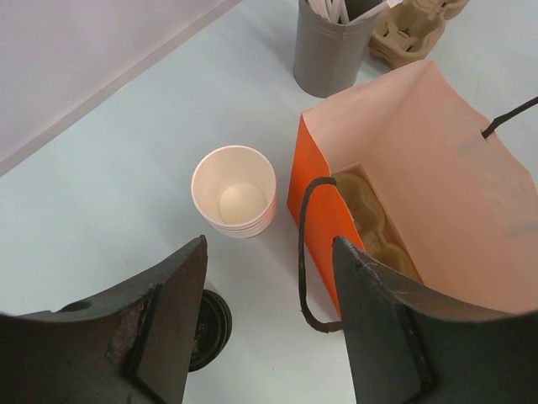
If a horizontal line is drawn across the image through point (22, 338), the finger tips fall above it.
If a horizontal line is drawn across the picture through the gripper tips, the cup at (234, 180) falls above it.
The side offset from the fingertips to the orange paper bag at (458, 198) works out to 17.8 cm to the right.
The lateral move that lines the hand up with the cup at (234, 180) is 4.6 cm to the left.
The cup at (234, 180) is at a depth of 42.0 cm.
